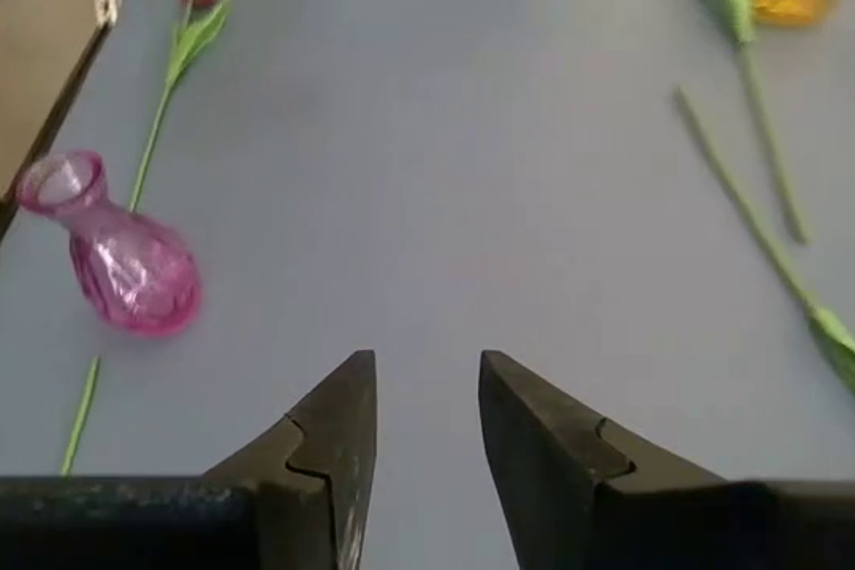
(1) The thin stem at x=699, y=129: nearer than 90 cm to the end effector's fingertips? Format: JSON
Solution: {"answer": true}
